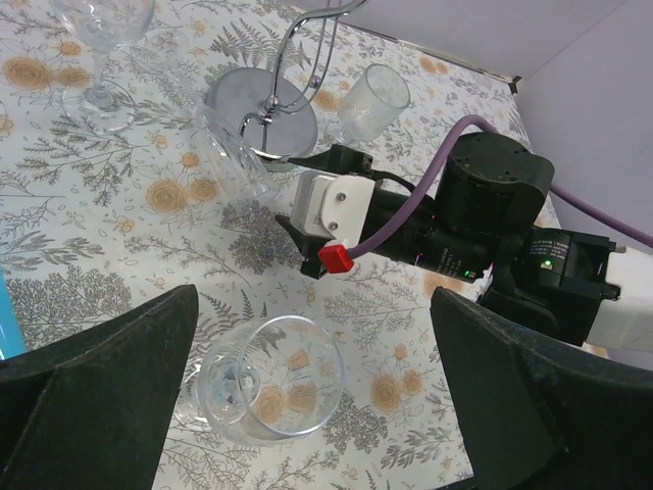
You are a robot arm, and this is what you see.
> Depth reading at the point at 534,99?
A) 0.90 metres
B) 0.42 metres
A)
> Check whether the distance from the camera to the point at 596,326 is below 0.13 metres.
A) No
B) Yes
A)
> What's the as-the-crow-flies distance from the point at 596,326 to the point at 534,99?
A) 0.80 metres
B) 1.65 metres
A)
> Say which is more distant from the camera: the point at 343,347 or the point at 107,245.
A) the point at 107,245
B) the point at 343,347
B)
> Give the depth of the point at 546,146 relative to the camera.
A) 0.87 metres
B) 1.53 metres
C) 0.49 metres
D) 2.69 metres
A)
